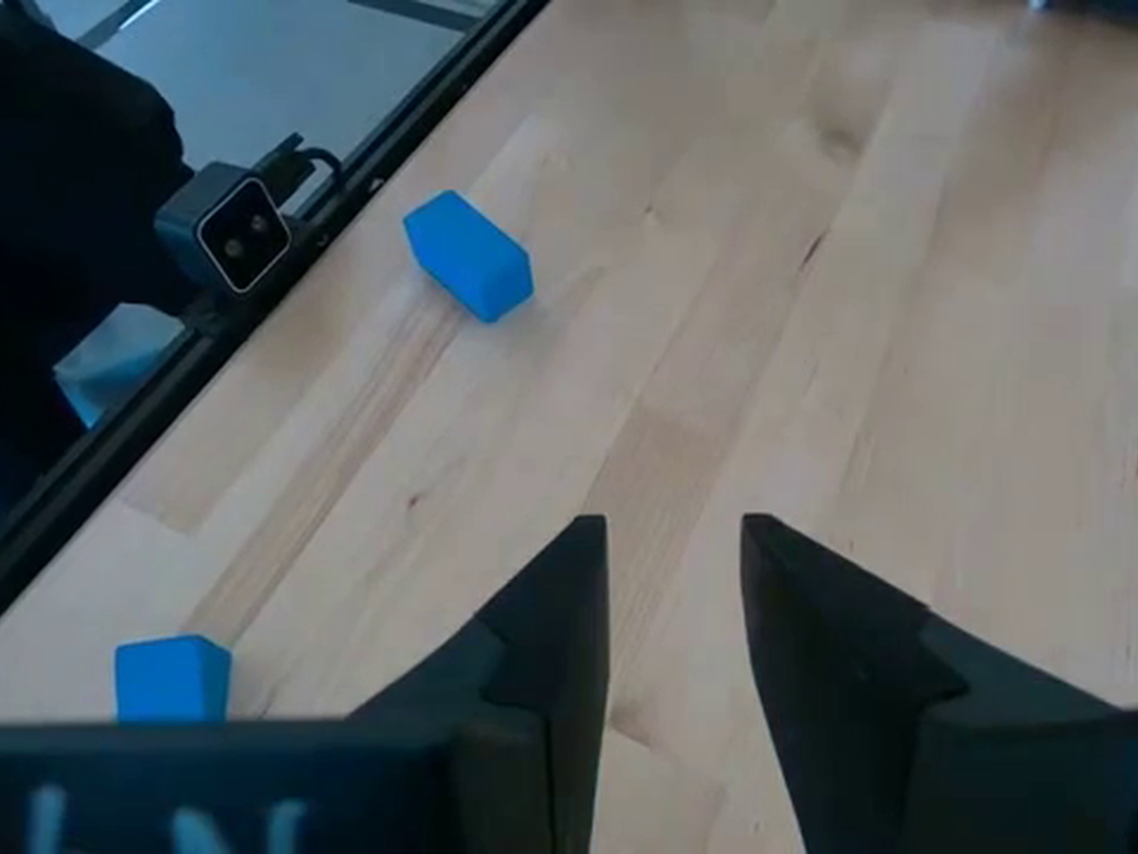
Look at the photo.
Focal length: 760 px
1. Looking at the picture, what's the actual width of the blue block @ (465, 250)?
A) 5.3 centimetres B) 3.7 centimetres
B
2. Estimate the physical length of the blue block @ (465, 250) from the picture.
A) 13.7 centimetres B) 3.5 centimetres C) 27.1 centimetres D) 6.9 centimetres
D
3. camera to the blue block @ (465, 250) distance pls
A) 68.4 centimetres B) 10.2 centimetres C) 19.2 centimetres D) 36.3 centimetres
D
